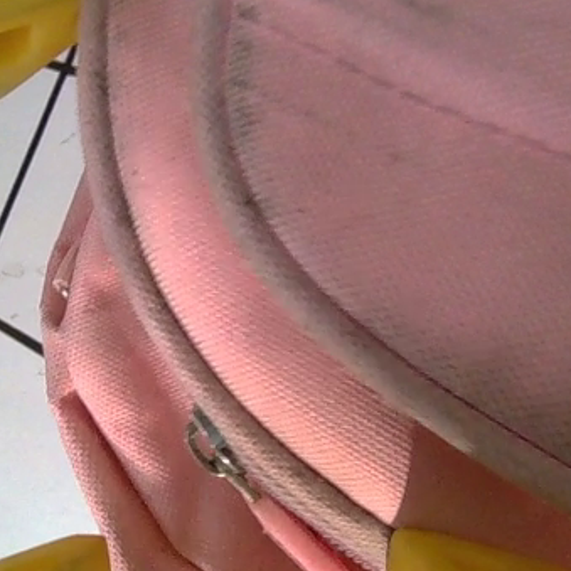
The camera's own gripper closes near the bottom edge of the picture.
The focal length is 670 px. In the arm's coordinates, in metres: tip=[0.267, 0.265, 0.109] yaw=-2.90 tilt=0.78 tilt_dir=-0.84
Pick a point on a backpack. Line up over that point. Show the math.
Backpack: at (357, 260)
Where the gripper would land: (401, 513)
Error right in the image ~ 0.020 m (measured parallel to the ground, though from here the point appears left of the landing spot)
Error up in the image ~ 0.039 m
Image right, in the arm's axes = (cos(yaw), sin(yaw)) = (cos(-2.90), sin(-2.90)) = (-0.971, -0.239)
Image up, in the arm's axes = (-sin(yaw), cos(yaw)) = (0.239, -0.971)
Move = error right * image right + error up * image up = 0.020 * (-0.971, -0.239) + 0.039 * (0.239, -0.971) = (-0.010, -0.043) m
Goal = tip + move = (0.267, 0.265) + (-0.010, -0.043) = (0.257, 0.222) m
Distance to move = sqrt((-0.010)**2 + (-0.043)**2) = 0.044 m
Lined up to begin with (within 0.02 m)? 0.044 >= 0.02, so no
